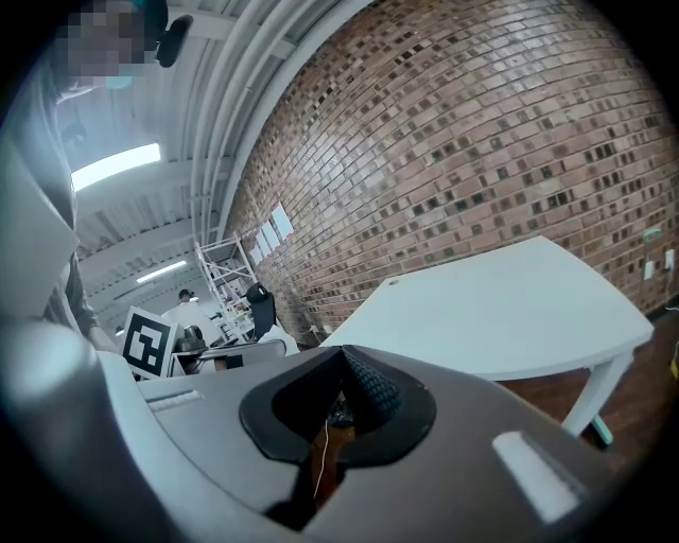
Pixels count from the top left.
Q: Point x=227, y=299 closer than 5 meters to the lens? (yes/no)
A: Yes
Q: Quick one: depth of point x=243, y=162 (meters)?
A: 1.48
Q: Estimate the true distance between point x=386, y=326 and point x=250, y=282. Use meters.
A: 2.48
Q: how far away is point x=354, y=214 from the camera in this shot
Use meters.
A: 0.91
Q: Tell me how far into the scene point x=267, y=311 sits, measured from the camera. Use meters.
A: 1.29
